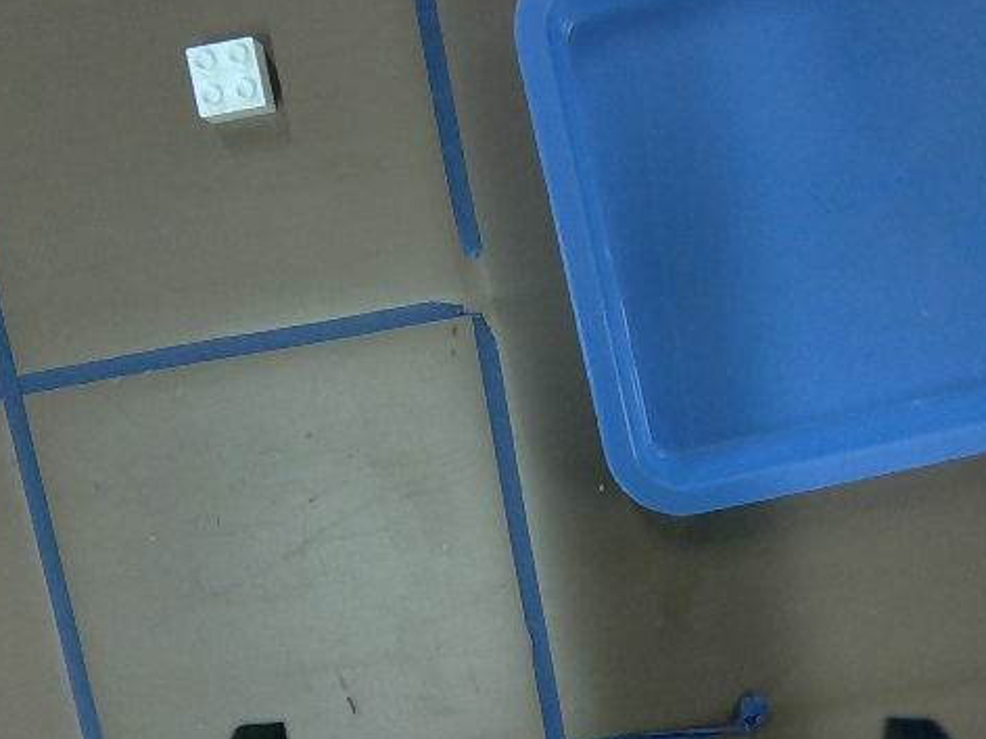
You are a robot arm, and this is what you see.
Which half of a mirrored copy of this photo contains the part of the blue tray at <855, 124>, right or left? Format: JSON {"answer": "left"}
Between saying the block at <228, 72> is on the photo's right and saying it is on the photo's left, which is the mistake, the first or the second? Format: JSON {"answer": "the first"}
